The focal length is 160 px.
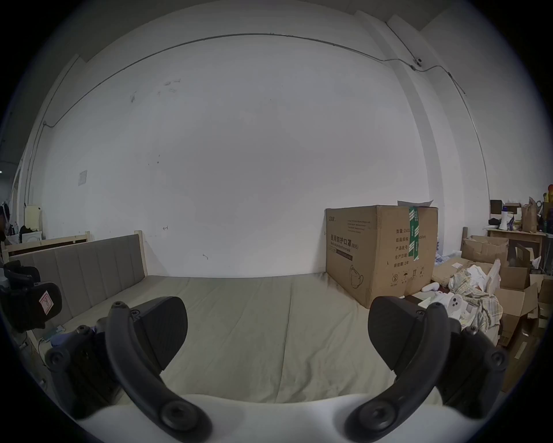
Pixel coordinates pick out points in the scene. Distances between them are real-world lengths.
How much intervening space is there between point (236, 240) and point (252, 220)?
0.612 ft

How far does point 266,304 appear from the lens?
77.2 centimetres

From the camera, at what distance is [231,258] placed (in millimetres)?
1161

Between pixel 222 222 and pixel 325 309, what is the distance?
881 millimetres

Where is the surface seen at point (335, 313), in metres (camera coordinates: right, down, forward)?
(0.269, 0.419, 0.641)

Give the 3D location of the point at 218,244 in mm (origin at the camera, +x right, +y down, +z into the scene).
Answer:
(-425, 163, 1148)

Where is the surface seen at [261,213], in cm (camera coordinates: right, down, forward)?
(-10.6, -6.0, 117.6)

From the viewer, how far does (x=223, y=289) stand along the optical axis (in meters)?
0.936

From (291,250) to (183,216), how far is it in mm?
857

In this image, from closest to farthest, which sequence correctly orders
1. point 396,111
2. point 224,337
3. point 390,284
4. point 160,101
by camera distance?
point 224,337 < point 390,284 < point 160,101 < point 396,111

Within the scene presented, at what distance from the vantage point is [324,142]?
3.945 ft

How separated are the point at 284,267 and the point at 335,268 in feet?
1.236

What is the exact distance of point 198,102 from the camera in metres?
1.074

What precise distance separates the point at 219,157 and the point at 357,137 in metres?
1.184

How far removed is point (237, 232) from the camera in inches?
45.72

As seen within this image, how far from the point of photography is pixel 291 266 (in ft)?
3.973

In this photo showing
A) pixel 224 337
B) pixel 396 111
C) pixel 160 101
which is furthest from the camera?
pixel 396 111

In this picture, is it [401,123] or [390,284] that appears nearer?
[390,284]

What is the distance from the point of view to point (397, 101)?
49.07 inches

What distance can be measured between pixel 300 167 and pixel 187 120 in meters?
1.040

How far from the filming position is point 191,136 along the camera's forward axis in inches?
42.82

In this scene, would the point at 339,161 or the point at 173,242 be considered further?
the point at 339,161

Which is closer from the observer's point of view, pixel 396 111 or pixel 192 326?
pixel 192 326
